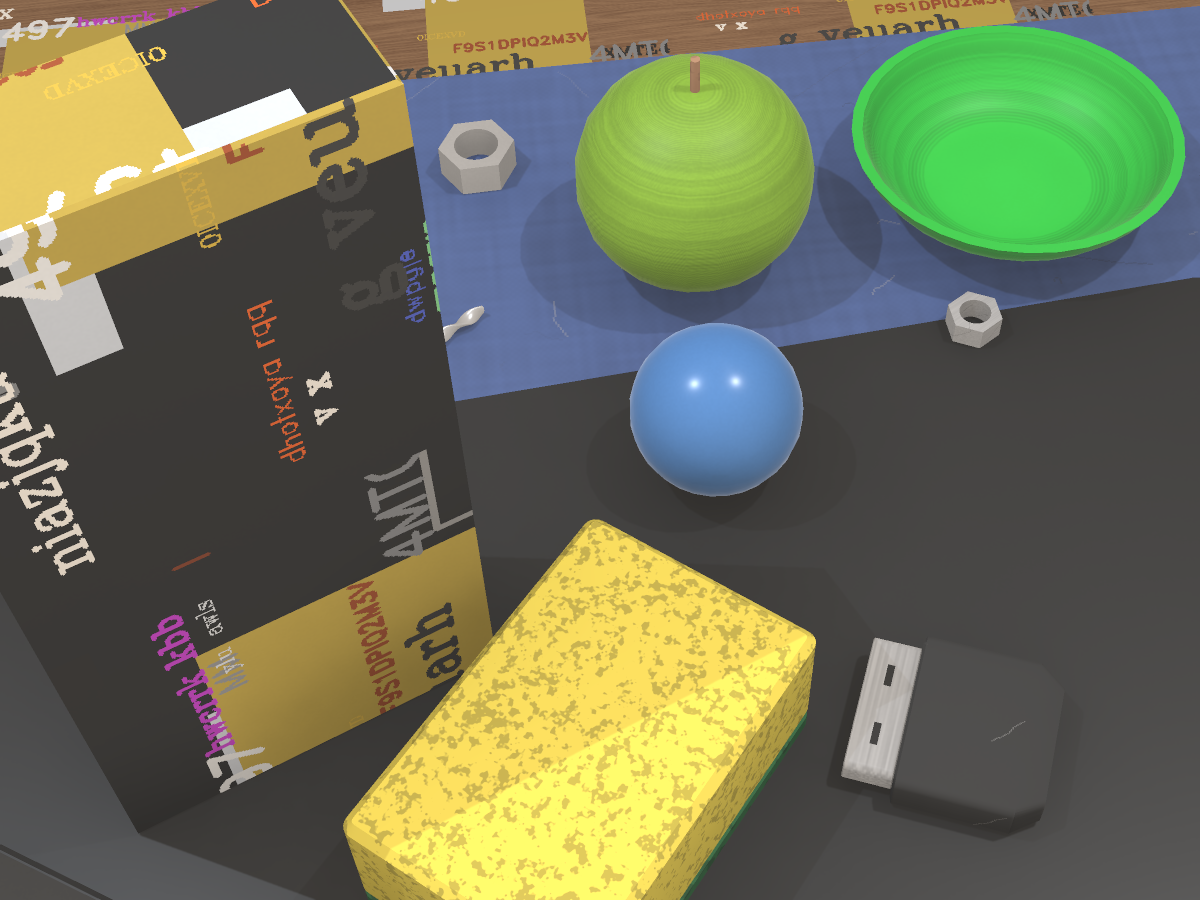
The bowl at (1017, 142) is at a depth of 51 centimeters.
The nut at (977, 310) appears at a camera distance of 48 centimeters.
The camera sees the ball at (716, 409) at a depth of 41 centimeters.
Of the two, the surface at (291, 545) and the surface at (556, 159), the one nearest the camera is the surface at (291, 545).
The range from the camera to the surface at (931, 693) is 40 centimeters.
